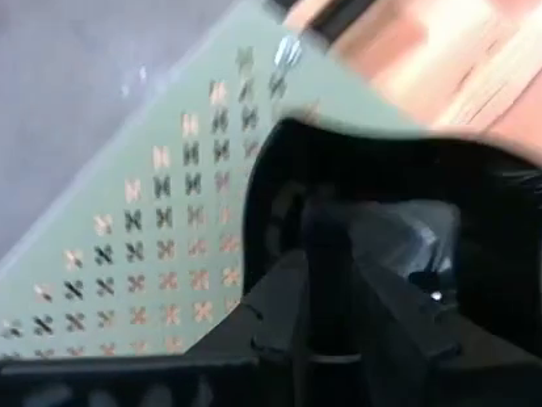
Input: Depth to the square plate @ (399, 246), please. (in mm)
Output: 128 mm
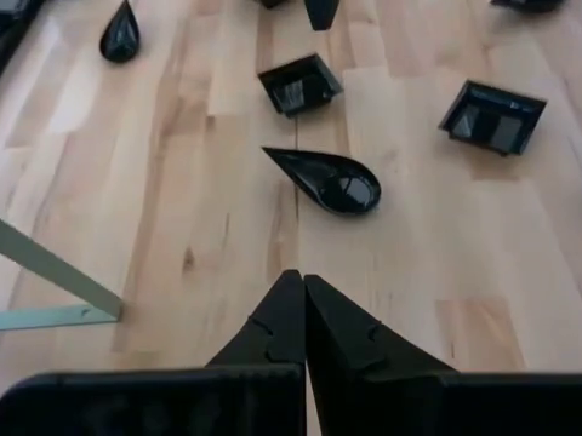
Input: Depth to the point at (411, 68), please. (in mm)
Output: 373 mm
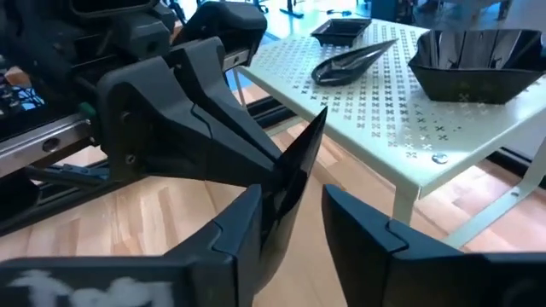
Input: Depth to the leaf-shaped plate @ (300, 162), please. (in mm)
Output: 110 mm
